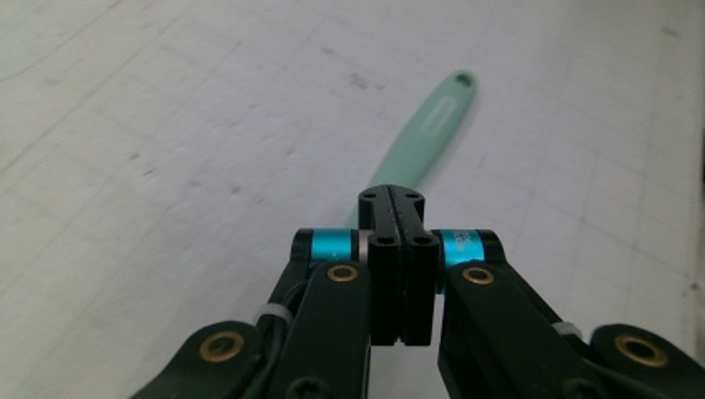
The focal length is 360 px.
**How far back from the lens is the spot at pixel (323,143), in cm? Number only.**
14.7

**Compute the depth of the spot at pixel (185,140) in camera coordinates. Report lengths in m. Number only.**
0.138

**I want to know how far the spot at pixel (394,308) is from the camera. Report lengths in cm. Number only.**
6.9

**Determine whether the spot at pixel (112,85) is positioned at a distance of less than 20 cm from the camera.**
yes

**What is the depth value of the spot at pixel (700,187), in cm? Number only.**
16.9

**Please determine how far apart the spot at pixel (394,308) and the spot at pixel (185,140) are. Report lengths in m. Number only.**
0.109

